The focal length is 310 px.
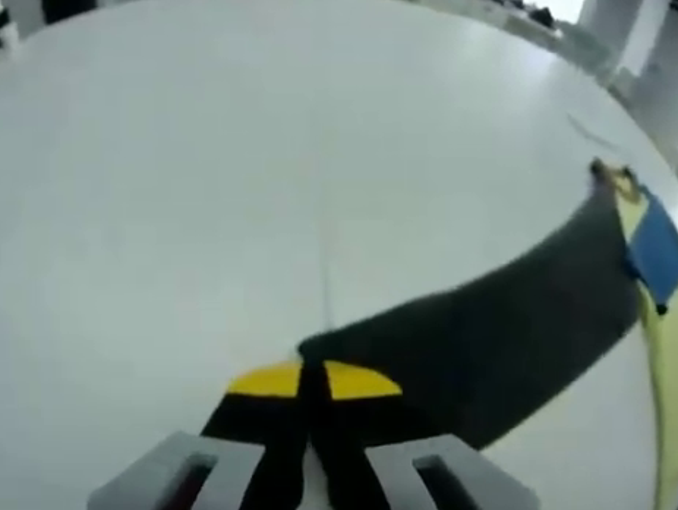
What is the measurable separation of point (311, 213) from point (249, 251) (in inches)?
1.65

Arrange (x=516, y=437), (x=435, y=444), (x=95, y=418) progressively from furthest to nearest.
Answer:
(x=516, y=437) → (x=95, y=418) → (x=435, y=444)

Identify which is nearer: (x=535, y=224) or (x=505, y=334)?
(x=505, y=334)

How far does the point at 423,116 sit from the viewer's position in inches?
10.07

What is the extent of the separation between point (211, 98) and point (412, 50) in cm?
29.7

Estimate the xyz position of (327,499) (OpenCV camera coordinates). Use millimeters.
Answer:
(-2, 99, 98)

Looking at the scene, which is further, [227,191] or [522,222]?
[522,222]

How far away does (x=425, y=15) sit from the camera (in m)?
0.545

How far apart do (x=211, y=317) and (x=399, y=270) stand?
0.097 m

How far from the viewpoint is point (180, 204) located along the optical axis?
0.161 meters

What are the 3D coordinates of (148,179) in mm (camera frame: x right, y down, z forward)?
(-120, -47, 167)

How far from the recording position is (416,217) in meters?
0.186

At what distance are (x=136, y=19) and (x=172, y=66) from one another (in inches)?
12.27

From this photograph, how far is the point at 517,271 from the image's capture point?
18.0 cm

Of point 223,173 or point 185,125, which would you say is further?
point 185,125

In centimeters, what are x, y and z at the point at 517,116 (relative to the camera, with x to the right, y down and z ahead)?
(22.6, -16.4, 31.1)

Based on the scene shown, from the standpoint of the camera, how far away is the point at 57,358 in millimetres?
100

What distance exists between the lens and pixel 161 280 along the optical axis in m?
0.136

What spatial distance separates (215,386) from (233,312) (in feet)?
0.116

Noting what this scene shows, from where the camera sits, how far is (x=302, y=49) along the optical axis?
11.87 inches

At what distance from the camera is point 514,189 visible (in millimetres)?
225

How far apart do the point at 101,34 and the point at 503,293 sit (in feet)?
2.174

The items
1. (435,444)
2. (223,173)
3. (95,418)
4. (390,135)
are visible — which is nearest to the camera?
(435,444)
